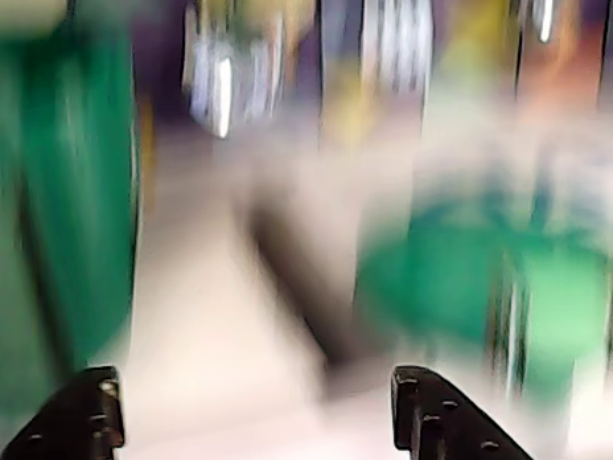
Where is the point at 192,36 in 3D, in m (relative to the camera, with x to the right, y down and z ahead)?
(-0.055, -0.093, 0.416)

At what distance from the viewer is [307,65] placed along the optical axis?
440mm

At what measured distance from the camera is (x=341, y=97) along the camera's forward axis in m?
0.46

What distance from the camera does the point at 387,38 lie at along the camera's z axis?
17.69 inches

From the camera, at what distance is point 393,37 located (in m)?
0.45

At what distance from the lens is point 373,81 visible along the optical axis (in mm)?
458

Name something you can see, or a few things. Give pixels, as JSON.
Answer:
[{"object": "green recipient", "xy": [9, 205]}, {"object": "lid", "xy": [498, 290]}]

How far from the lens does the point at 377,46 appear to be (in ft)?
1.48

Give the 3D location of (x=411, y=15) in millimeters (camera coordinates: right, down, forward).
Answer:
(55, -112, 447)

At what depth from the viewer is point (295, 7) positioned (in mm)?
422

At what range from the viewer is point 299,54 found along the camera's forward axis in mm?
436
